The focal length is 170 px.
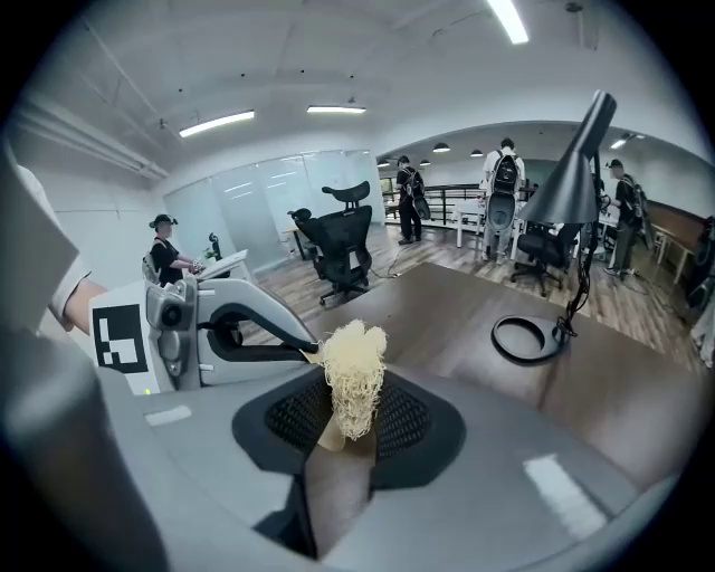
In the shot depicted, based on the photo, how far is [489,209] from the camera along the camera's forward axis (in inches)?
60.89

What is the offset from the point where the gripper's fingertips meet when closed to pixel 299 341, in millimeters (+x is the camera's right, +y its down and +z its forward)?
(-37, -4, 21)

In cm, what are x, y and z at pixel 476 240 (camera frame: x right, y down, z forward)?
(227.7, -74.6, 273.1)

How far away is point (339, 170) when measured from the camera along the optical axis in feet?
12.890

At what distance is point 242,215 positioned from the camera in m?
3.141

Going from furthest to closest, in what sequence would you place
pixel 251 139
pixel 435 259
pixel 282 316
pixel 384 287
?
1. pixel 251 139
2. pixel 435 259
3. pixel 384 287
4. pixel 282 316

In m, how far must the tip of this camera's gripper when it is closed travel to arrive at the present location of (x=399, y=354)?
0.286

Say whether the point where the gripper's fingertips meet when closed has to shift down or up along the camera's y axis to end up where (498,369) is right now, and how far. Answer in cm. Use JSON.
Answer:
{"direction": "down", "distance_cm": 12.3}

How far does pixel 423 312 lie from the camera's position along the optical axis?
45.4 cm

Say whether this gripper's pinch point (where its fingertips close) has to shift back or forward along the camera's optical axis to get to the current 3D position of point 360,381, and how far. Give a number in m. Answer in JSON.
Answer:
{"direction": "back", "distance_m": 0.029}

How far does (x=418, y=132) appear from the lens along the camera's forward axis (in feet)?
9.650

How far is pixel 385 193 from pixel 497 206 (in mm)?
3822

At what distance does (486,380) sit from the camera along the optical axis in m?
0.244

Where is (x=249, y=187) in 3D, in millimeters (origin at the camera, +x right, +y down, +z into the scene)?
(-2269, -2019, 3040)

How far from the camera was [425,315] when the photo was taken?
441mm

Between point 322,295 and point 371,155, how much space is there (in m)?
4.439

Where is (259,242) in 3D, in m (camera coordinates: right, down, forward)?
(-2.147, -0.849, 3.489)

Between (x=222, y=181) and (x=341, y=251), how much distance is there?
344.5cm

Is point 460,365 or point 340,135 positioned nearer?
point 460,365

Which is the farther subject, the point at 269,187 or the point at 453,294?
the point at 269,187

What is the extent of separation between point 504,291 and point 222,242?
4319mm

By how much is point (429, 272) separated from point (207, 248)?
13.727 ft

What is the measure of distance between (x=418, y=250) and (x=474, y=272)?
111.2 cm

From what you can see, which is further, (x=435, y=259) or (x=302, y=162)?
(x=302, y=162)

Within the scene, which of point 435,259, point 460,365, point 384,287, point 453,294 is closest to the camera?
point 460,365

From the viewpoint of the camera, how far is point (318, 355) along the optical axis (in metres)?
0.130

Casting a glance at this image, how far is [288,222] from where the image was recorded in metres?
3.710
